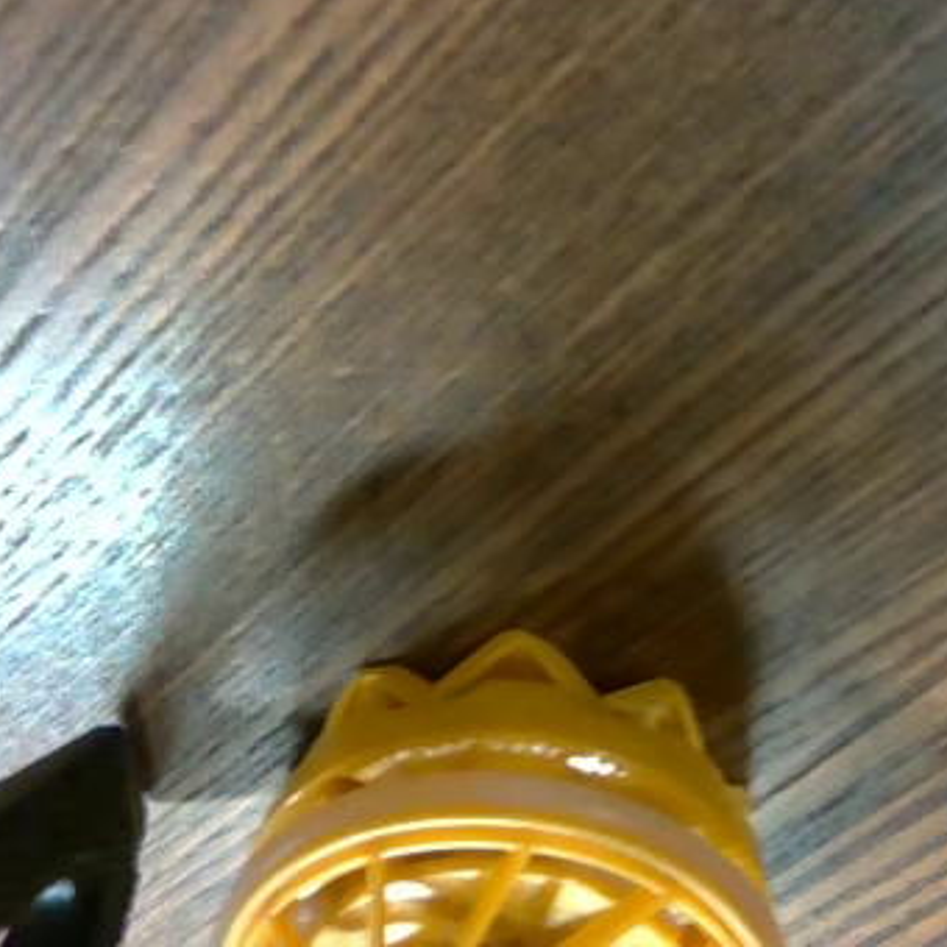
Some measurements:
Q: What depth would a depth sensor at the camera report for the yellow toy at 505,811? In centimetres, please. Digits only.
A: 6.8
